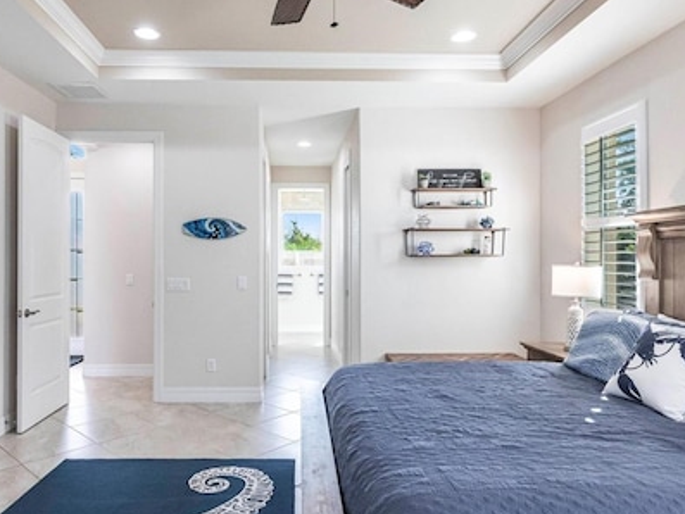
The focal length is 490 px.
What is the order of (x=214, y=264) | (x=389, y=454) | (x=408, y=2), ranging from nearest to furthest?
(x=389, y=454)
(x=408, y=2)
(x=214, y=264)

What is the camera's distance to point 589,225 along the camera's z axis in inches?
154

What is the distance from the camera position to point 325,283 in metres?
7.56

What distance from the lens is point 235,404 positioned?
4.31 meters

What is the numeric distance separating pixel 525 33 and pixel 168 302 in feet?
11.6

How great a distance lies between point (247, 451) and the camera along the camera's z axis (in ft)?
10.8

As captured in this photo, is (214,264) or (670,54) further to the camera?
(214,264)

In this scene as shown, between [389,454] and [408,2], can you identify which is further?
[408,2]

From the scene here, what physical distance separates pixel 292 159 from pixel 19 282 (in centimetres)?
421

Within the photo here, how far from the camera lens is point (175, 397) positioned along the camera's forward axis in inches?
170

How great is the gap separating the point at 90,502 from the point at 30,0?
277cm

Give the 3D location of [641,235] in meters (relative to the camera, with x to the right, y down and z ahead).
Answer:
(1.79, -0.13, 3.14)

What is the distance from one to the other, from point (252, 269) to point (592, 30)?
10.0 feet

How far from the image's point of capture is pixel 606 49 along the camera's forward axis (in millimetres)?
3360

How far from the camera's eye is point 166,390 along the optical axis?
4319 mm

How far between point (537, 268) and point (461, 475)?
363 cm

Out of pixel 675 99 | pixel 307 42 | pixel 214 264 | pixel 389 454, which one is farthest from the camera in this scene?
pixel 214 264

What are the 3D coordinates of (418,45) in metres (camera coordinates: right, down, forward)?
(0.54, -1.56, 3.70)

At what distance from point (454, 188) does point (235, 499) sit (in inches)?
121

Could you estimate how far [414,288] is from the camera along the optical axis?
4.51m

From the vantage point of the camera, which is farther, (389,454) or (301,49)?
(301,49)

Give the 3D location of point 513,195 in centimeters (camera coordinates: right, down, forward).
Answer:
(152, -55, 460)

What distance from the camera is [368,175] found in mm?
4484
